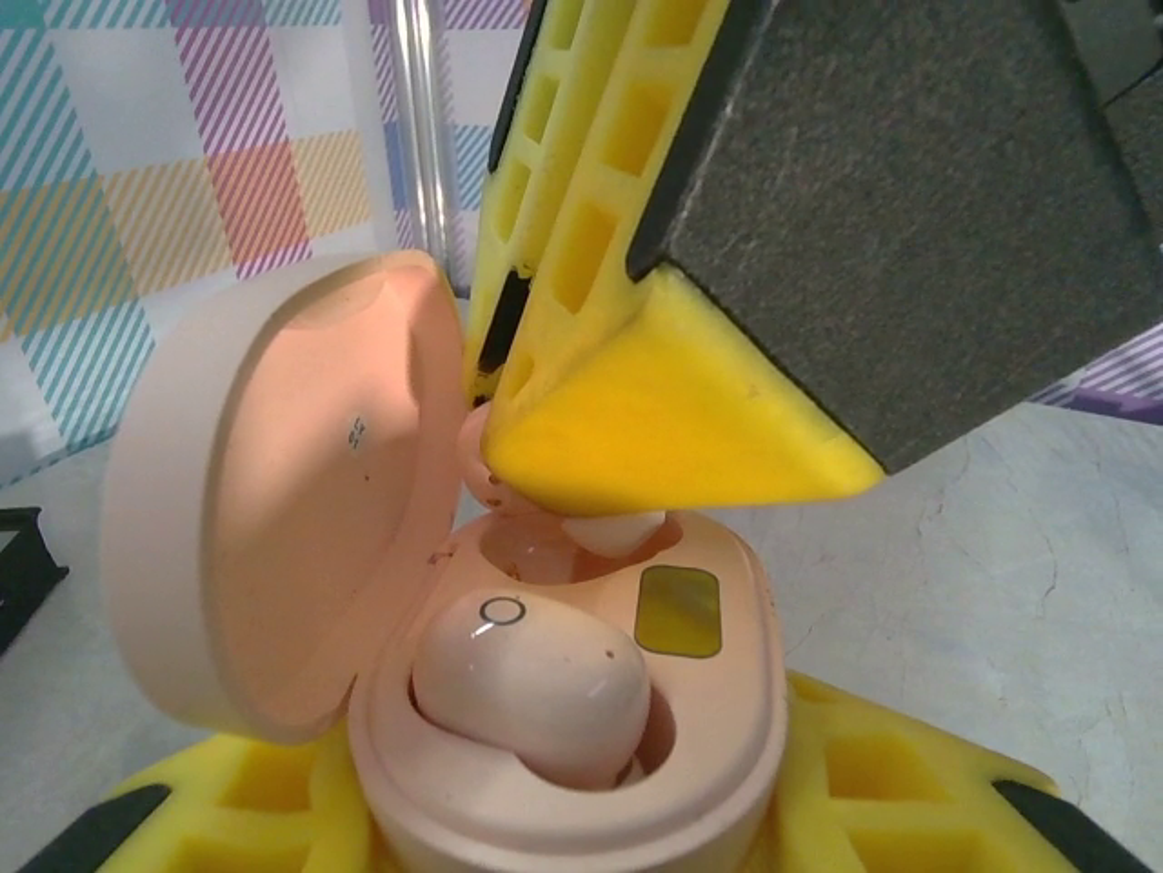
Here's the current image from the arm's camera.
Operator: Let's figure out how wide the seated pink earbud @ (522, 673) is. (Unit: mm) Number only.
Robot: 13
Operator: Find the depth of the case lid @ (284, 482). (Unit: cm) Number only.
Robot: 6.4
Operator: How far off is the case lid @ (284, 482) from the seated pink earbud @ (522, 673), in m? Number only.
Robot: 0.027
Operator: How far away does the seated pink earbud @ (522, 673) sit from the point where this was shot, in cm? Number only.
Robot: 5.6
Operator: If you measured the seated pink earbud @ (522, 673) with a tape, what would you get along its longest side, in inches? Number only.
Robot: 0.8
